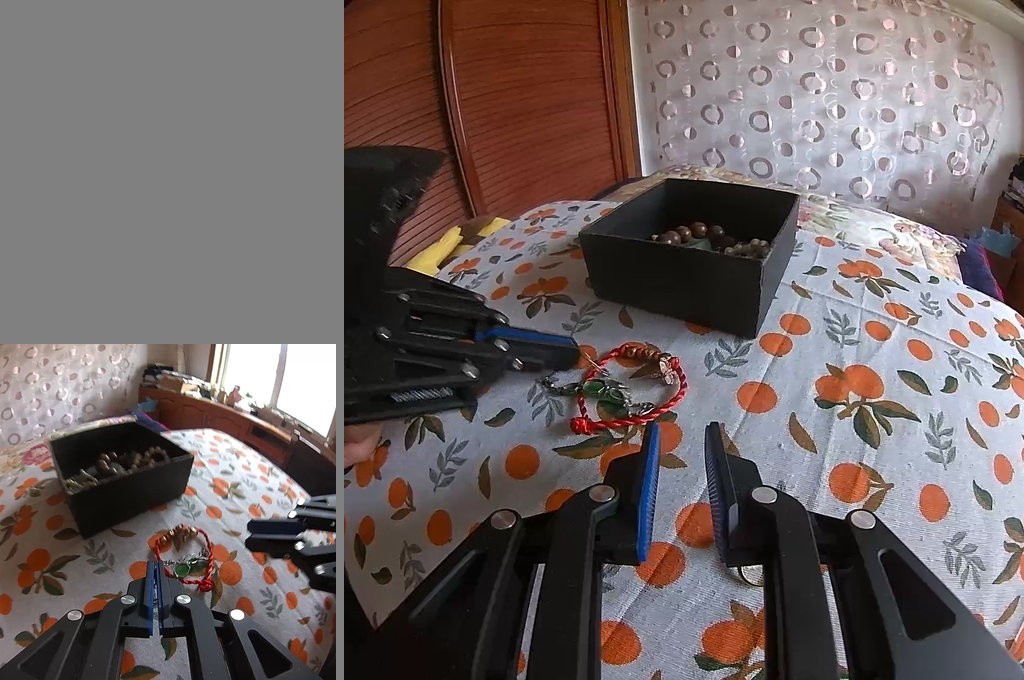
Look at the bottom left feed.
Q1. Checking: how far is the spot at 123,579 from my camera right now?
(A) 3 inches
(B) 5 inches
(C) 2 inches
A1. (B) 5 inches

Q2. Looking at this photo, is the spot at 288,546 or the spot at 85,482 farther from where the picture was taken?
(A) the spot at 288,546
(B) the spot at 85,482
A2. (B) the spot at 85,482

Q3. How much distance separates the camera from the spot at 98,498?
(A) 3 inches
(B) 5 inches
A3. (B) 5 inches

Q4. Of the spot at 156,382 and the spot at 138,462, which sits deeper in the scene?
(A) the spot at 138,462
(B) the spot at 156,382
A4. (B) the spot at 156,382

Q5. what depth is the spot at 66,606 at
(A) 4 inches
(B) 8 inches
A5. (A) 4 inches

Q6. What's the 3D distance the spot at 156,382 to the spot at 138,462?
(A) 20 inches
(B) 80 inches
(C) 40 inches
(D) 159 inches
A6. (B) 80 inches

